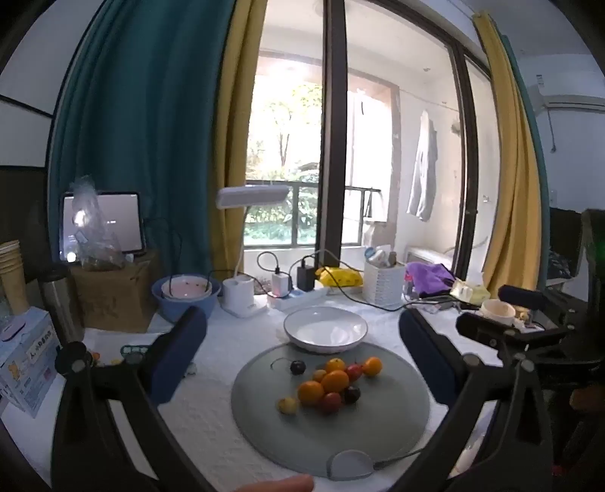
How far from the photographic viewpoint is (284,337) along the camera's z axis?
0.470 metres

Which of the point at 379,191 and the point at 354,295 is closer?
the point at 354,295

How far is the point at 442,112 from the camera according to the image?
4.563 ft

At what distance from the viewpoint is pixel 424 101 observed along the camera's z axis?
4.684 ft

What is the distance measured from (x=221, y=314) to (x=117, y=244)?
30.5cm

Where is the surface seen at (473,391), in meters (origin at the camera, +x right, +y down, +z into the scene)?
(0.055, 0.047, 0.047)

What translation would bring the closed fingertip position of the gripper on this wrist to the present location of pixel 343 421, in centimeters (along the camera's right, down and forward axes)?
(6.0, 20.9, 11.7)

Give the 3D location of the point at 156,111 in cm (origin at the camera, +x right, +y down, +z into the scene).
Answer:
(-39.0, -36.2, 46.0)

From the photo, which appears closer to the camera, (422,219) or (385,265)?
(385,265)

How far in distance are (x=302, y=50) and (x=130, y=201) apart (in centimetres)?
96.2

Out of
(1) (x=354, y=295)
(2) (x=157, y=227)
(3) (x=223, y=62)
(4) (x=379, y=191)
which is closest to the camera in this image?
(3) (x=223, y=62)

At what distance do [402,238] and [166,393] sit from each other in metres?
2.559

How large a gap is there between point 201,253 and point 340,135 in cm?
55.6

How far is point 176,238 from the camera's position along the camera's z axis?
0.571 m

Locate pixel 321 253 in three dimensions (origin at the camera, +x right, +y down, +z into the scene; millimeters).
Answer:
(70, 27, 776)

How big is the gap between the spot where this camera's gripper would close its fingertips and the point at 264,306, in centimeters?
48.0

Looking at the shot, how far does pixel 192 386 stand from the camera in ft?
0.947

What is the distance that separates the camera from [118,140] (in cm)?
42.5

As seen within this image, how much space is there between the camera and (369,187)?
220.9cm

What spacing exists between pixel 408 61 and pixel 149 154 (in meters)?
2.034

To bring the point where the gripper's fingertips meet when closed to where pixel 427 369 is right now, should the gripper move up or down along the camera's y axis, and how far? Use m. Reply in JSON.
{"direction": "down", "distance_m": 0.019}

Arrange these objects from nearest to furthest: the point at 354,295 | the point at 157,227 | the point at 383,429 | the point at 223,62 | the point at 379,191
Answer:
the point at 383,429 < the point at 223,62 < the point at 157,227 < the point at 354,295 < the point at 379,191

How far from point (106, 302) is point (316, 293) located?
1.801ft

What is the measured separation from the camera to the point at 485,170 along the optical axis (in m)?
1.393

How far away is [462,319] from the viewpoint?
0.132 m

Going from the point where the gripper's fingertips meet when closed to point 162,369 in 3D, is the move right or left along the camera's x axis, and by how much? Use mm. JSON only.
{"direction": "left", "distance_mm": 52}

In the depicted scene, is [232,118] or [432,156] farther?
[432,156]
